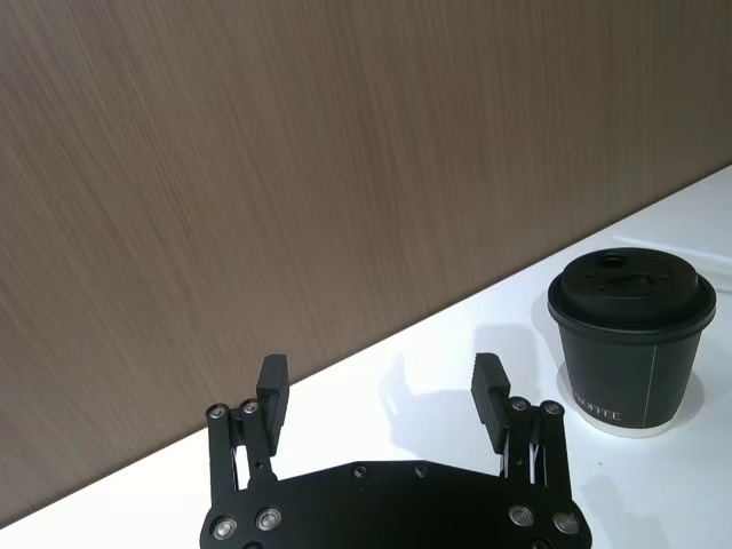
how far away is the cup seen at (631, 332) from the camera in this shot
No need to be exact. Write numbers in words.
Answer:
twenty-four centimetres
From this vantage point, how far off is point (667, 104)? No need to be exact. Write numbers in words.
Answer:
fifty-three centimetres
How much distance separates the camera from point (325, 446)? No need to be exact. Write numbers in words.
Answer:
thirty-five centimetres
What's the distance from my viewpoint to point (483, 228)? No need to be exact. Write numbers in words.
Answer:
forty-eight centimetres
